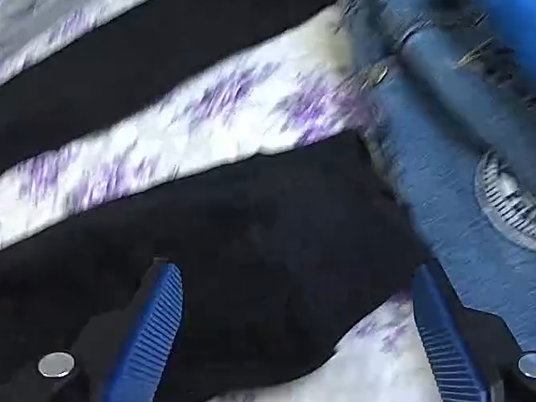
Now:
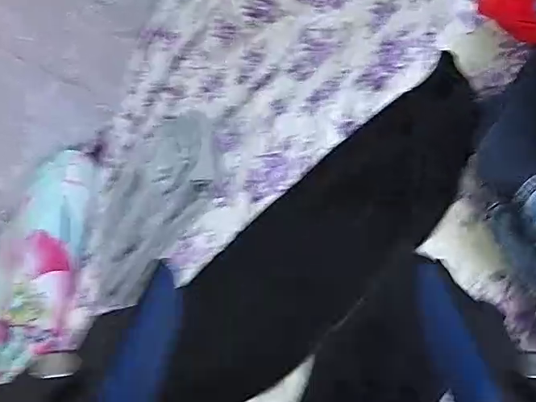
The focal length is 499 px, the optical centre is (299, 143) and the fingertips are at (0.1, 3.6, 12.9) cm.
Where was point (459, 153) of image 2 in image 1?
out of view
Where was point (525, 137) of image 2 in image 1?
out of view
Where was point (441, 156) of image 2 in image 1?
out of view
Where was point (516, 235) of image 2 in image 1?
[367, 26]
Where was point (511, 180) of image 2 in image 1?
out of view
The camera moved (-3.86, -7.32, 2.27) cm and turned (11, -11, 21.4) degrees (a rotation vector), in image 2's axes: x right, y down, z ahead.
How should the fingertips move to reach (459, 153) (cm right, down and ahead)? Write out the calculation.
Same point in image 1: out of view, so can't triangulate
Depth ≈ 29.8 cm
Right of the camera ≈ 9.9 cm
Down from the camera ≈ 0.6 cm
From the fingertips = (right, down, depth) - fingertips = (9.9, 0.6, 29.8) - (0.1, 3.6, 12.9) = (9.8, -3.0, 16.9) cm
Is that point where the fingertips would close? no
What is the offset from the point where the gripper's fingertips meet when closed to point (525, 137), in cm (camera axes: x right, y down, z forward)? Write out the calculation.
Same point in image 1: out of view, so can't triangulate
Depth ≈ 22.7 cm
Right of the camera ≈ 11.1 cm
Down from the camera ≈ -0.3 cm
From the fingertips = (right, down, depth) - fingertips = (11.1, -0.3, 22.7) - (0.1, 3.6, 12.9) = (11.0, -3.9, 9.8) cm
Is that point where the fingertips would close? no
